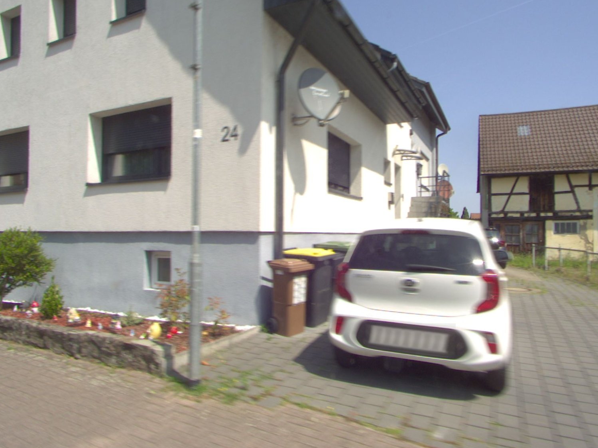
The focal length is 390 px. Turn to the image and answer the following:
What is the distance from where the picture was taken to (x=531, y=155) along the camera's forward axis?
2077 cm

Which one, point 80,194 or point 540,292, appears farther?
point 540,292

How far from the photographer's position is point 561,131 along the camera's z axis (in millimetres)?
21478

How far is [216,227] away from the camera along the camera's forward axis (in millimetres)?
5658

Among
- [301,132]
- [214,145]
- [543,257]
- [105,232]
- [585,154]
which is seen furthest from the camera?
[585,154]

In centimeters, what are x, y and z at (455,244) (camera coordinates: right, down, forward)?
(136, 17, 334)

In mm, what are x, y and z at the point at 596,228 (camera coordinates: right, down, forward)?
(14684, 222, 18778)

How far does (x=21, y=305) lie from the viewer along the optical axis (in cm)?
654

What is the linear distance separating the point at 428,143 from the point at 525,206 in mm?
7038

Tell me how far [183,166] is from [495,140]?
2144 centimetres

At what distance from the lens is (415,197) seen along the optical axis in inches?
588

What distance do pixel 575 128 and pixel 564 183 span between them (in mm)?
4109

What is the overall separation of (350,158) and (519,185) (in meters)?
15.3

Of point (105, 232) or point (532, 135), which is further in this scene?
point (532, 135)

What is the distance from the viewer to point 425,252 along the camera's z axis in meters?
3.38

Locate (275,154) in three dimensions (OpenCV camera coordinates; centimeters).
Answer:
(-33, -95, 559)

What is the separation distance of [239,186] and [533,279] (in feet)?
32.6

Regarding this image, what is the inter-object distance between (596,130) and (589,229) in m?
5.79

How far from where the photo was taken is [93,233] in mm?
7005

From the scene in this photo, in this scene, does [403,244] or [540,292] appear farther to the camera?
[540,292]

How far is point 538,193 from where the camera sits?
65.2 feet

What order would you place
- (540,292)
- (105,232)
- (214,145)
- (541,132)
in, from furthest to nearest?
(541,132) → (540,292) → (105,232) → (214,145)

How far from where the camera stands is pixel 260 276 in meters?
5.31
